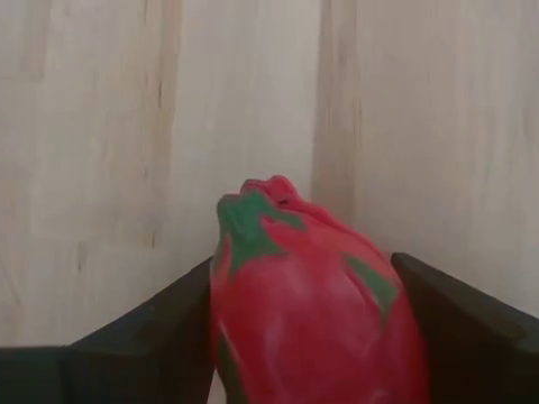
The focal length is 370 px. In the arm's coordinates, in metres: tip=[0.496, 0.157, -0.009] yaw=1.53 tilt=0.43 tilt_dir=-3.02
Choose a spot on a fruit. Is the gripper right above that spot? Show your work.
Fruit: at (309, 303)
Where the gripper would land: (313, 267)
Gap right in the picture: about -0.002 m
Gap up in the picture: about -0.003 m
Picture right, in the arm's axes = (cos(yaw), sin(yaw)) = (cos(1.53), sin(1.53)) = (0.041, 0.999)
Picture up, in the arm's axes = (-sin(yaw), cos(yaw)) = (-0.999, 0.041)
Move = gap right * picture right + gap up * picture up = -0.002 * (0.041, 0.999) + (-0.003) * (-0.999, 0.041) = (0.003, -0.002) m
Target = tip + move = (0.496, 0.157) + (0.003, -0.002) = (0.499, 0.155) m
Distance to move = sqrt(0.003^2 + (-0.002)^2) = 0.004 m
Lined up (within 0.02 m)? 0.004 < 0.02, so yes
